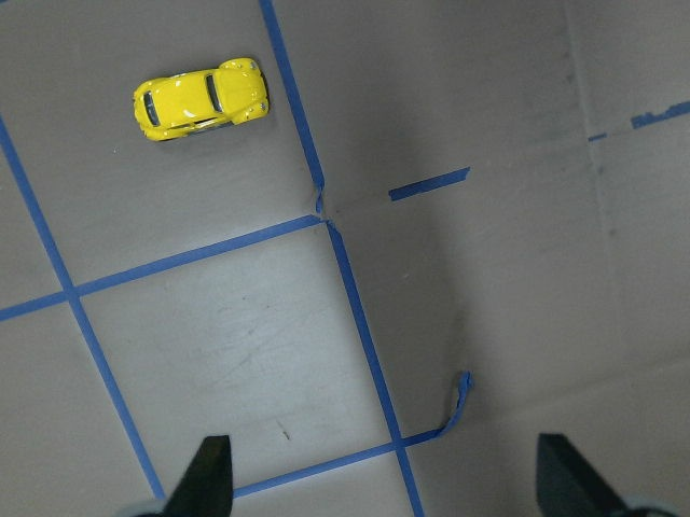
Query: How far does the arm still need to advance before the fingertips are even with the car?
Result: About 24.4 centimeters along the axis.
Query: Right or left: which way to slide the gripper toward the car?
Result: Should be left.
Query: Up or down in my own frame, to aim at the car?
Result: Direction: up.
